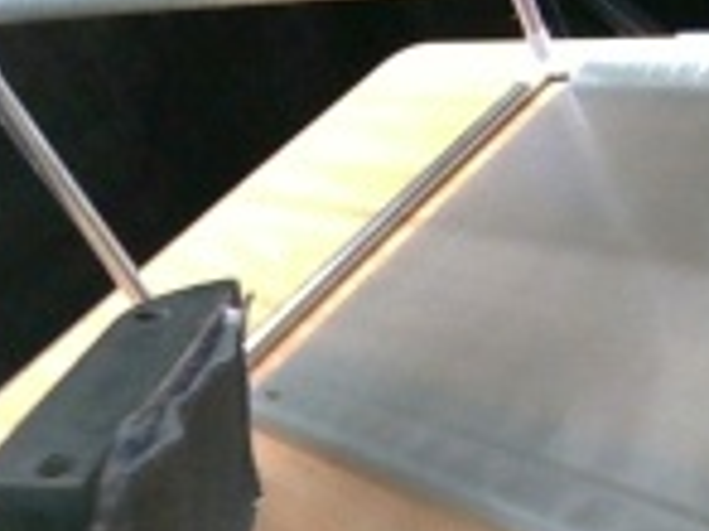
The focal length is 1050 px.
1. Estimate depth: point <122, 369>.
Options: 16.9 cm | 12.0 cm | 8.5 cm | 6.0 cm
8.5 cm
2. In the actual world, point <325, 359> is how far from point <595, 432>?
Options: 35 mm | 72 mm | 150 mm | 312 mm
150 mm
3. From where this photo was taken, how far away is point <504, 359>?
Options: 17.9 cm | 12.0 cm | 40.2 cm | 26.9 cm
40.2 cm
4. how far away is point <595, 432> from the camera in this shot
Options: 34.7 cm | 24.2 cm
34.7 cm
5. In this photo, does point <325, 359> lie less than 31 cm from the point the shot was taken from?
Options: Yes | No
No
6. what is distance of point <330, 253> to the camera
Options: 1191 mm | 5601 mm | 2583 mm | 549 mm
549 mm
